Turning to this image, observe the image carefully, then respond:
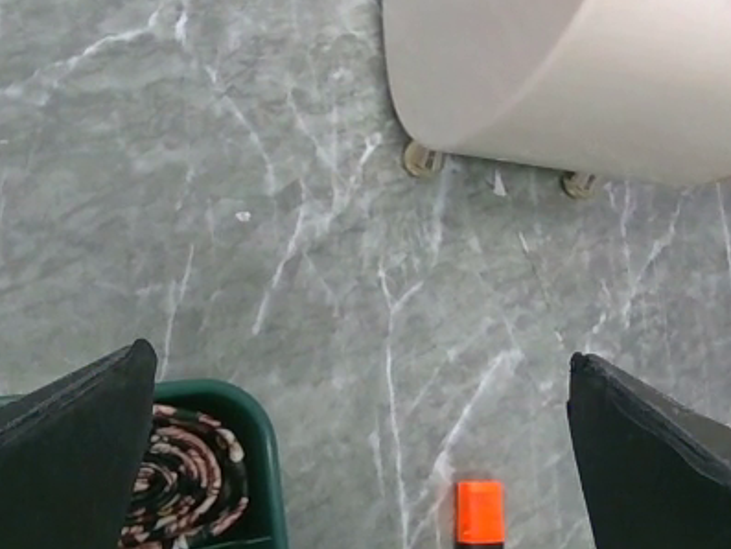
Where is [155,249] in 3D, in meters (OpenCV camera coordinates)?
(-0.109, -0.013, 0.380)

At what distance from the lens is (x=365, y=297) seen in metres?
0.420

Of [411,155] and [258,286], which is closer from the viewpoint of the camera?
[258,286]

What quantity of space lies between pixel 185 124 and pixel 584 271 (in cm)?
27.8

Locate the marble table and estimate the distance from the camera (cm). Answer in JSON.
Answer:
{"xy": [78, 111], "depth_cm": 38.5}

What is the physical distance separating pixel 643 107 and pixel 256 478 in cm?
23.6

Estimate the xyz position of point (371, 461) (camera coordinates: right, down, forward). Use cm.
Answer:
(0.3, 10.2, 39.3)

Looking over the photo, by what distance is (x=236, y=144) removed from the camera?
415 millimetres

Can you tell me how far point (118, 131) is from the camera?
0.390 metres

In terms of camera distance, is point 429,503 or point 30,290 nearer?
point 30,290

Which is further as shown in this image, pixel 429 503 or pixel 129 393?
pixel 429 503

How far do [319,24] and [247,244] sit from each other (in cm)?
15.9

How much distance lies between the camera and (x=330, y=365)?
399 millimetres

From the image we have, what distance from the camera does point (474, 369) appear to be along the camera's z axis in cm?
43.4

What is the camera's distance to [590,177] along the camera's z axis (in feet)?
1.664

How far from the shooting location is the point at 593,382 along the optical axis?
13.0cm

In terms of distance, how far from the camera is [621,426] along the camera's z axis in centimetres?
11.5
